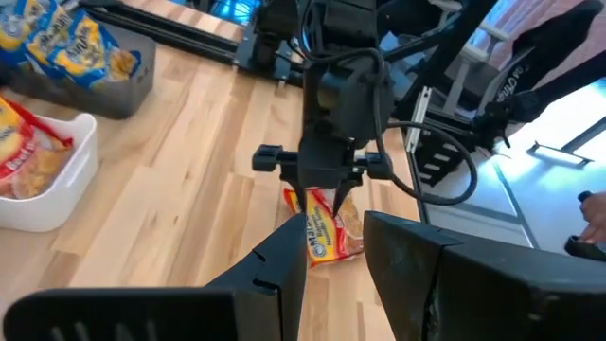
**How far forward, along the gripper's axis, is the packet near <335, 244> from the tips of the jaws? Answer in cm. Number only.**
29.2

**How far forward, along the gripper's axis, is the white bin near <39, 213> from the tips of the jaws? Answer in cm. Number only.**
19.3

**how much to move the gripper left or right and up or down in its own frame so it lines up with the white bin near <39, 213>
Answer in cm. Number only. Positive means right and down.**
(-29.7, 9.6)

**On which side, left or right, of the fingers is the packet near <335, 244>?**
right

